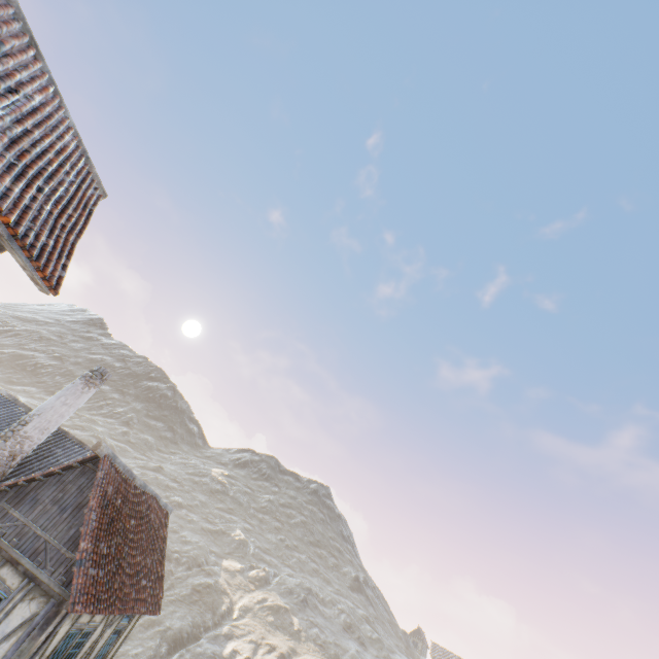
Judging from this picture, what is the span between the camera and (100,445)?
9789 millimetres

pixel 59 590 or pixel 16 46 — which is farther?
pixel 59 590

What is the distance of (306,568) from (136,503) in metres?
72.7

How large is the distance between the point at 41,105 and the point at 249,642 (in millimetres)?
49668

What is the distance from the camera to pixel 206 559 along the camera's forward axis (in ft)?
160

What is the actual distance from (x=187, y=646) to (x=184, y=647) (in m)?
0.41

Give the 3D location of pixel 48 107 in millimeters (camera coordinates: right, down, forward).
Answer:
(-5459, -4317, 6410)

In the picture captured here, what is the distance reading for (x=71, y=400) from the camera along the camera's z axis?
11.2 metres

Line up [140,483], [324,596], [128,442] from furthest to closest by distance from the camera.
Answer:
[128,442], [324,596], [140,483]

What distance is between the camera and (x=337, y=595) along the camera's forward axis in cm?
6606

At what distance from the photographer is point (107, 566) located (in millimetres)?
9633

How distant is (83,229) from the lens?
7.16 meters

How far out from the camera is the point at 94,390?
11828 mm

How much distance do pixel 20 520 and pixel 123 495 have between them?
2.58 metres

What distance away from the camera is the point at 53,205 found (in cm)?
625

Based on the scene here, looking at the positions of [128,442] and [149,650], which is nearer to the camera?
[149,650]

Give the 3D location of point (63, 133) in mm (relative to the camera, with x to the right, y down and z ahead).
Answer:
(-5563, -4100, 6887)

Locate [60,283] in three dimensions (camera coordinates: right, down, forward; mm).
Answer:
(-4865, -828, 5953)

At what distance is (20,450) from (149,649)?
104ft

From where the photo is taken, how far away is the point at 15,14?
19.3 feet

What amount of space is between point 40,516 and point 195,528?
57.2 metres

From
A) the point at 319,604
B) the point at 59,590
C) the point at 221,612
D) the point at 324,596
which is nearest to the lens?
the point at 59,590
